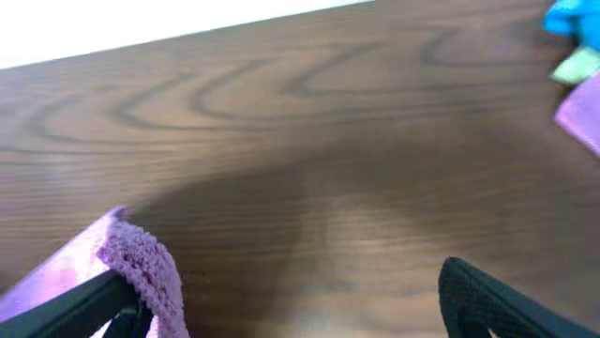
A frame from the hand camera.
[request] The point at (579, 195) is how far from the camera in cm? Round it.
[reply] approx. 23 cm
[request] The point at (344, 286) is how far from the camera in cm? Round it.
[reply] approx. 23 cm
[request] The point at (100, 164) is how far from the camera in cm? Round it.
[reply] approx. 32 cm
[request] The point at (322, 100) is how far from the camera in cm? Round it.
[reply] approx. 30 cm
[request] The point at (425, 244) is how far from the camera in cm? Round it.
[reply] approx. 23 cm
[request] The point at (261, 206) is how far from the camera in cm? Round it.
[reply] approx. 27 cm
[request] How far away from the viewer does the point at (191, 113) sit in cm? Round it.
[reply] approx. 32 cm
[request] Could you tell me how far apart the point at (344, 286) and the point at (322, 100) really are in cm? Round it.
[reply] approx. 17 cm
